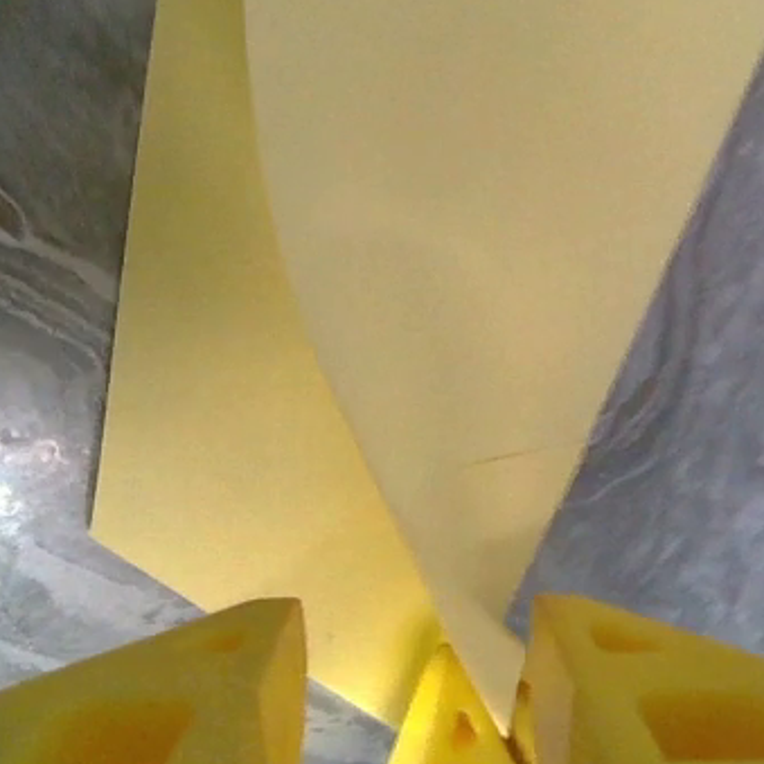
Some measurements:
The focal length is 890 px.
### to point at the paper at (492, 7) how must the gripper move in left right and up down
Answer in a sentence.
Adjust 0.009 m right and 0.059 m up.

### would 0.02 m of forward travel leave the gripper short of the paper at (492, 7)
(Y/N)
Y

